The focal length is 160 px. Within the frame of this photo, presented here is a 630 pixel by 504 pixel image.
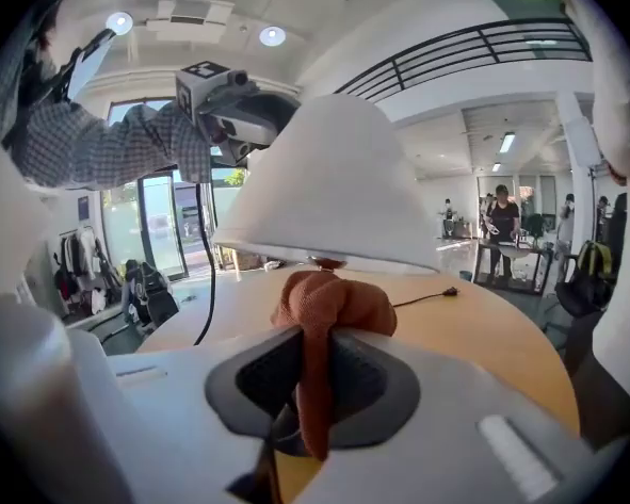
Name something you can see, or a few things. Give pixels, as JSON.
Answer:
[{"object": "rust-brown cloth", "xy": [326, 299]}, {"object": "shade", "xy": [333, 182]}]

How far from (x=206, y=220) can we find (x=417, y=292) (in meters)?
4.036

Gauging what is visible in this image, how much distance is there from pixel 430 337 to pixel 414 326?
44 millimetres

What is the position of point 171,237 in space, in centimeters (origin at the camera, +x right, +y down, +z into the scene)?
(-304.9, -29.8, 274.8)

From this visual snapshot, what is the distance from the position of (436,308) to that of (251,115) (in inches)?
20.68

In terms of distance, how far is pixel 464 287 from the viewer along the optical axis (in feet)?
1.308

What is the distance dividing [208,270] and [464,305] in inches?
165.66

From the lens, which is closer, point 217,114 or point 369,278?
point 217,114

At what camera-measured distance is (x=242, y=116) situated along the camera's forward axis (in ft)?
0.440

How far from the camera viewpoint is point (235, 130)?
0.499ft

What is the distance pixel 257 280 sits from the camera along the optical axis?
693 millimetres

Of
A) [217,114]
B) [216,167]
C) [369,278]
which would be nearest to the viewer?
[217,114]

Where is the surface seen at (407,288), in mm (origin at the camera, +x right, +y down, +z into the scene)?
(300, 119, 471)

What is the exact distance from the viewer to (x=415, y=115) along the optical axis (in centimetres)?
153.6

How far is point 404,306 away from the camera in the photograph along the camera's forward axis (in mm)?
384

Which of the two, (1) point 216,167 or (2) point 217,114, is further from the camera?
(1) point 216,167

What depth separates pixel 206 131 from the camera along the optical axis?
16.5 cm

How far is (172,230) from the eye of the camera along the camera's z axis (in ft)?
9.010
